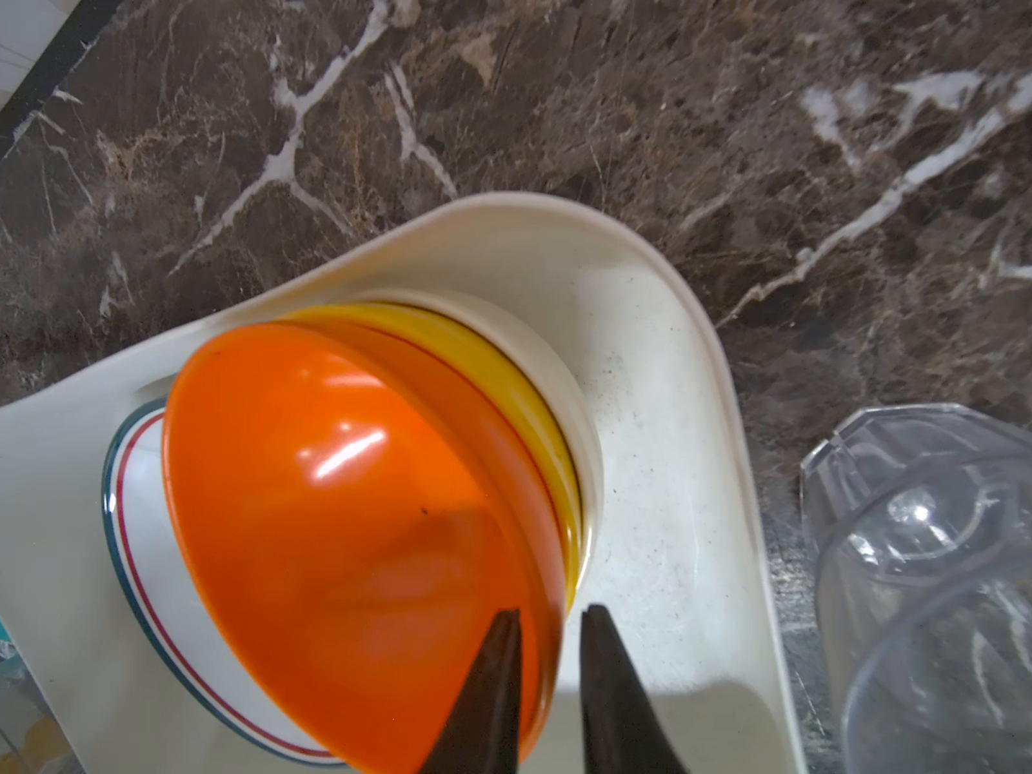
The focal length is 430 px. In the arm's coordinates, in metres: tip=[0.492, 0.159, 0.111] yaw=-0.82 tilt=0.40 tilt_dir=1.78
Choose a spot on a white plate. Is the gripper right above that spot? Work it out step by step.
White plate: pixel (713, 646)
Going straight down, the gripper lands at: (547, 631)
Gap right in the picture ≈ 0.042 m
Gap up in the picture ≈ -0.076 m
Picture right, in the arm's axes = (cos(yaw), sin(yaw)) = (cos(-0.82), sin(-0.82)) = (0.682, -0.731)
Picture up, in the arm's axes = (-sin(yaw), cos(yaw)) = (0.731, 0.682)
Move = gap right × picture right + gap up × picture up = 0.042 × (0.682, -0.731) + (-0.076) × (0.731, 0.682) = (-0.027, -0.083) m
New position = tip + move = (0.492, 0.159) + (-0.027, -0.083) = (0.465, 0.076) m
Length of the move = √((-0.027)² + (-0.083)²) = 0.087 m
Lined up (within 0.02 m)? 0.087 ≥ 0.02, so no
